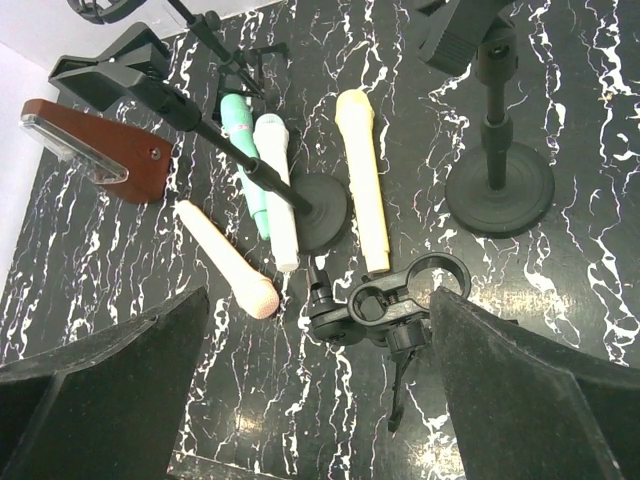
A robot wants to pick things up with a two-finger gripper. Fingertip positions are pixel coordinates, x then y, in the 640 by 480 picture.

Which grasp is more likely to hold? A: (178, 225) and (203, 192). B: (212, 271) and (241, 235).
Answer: B

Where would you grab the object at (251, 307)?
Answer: [[211, 273], [250, 239]]

